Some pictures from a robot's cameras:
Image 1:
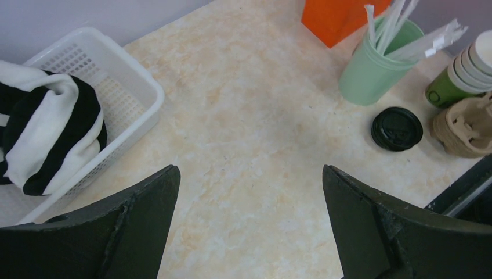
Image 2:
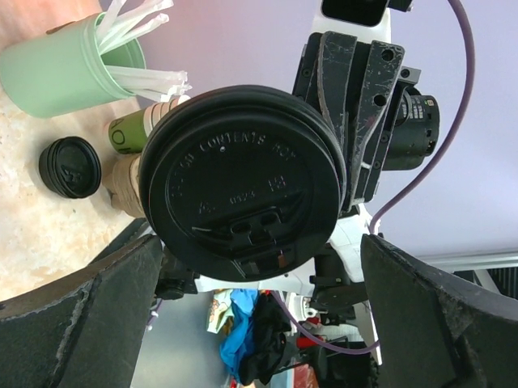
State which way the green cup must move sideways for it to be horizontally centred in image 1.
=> left
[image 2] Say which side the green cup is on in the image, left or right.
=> left
